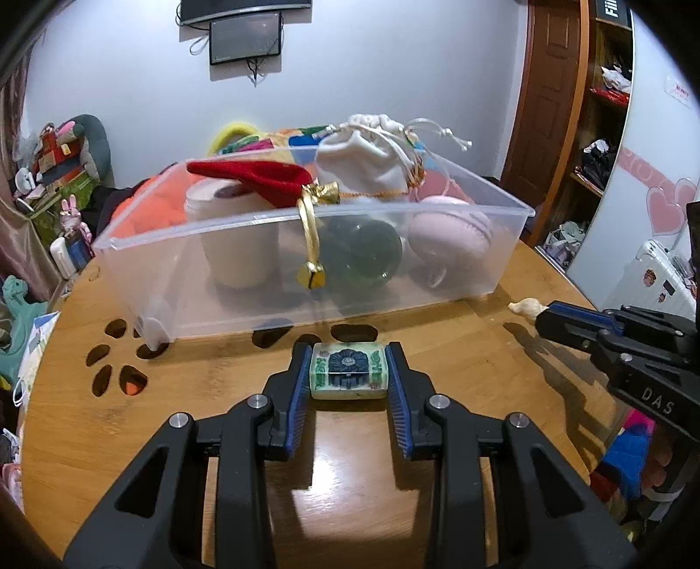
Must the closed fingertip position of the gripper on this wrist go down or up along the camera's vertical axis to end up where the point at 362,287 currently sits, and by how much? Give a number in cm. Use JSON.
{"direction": "up", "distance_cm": 3.2}

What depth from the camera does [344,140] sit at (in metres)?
0.176

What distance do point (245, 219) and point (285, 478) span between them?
112mm

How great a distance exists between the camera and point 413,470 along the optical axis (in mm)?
95

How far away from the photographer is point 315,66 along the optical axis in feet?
3.934

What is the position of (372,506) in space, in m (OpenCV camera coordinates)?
(0.009, 0.092, 0.082)

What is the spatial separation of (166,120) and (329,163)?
1.657 m

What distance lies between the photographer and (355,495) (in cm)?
8.6

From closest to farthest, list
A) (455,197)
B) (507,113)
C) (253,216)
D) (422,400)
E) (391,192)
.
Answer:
(422,400), (253,216), (391,192), (455,197), (507,113)

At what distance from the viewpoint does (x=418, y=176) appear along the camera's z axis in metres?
0.175

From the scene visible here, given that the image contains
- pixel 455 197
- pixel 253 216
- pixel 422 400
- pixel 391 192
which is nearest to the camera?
pixel 422 400

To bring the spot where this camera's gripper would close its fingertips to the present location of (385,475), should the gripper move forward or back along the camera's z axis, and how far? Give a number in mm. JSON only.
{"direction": "back", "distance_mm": 37}

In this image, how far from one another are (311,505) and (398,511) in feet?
0.118

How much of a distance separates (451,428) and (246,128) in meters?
1.714

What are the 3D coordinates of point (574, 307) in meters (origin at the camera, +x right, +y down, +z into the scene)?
(0.147, 0.016, 0.130)

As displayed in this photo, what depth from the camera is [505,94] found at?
1.569 m

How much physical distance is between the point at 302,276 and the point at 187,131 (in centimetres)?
171.3

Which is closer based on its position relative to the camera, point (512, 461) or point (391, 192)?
point (512, 461)

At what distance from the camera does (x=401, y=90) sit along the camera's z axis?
4.742 feet

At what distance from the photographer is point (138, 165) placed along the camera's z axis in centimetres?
118.3

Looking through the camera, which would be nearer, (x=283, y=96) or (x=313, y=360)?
(x=313, y=360)

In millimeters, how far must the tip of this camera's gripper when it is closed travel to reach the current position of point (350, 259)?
46

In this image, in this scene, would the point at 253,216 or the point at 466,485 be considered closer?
the point at 466,485

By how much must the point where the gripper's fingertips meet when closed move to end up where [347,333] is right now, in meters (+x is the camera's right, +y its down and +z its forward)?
(-0.002, -0.005, 0.027)

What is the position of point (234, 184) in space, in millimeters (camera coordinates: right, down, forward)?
(-79, -67, 163)

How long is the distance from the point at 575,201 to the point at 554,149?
0.637m

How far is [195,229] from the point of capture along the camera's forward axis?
98 millimetres
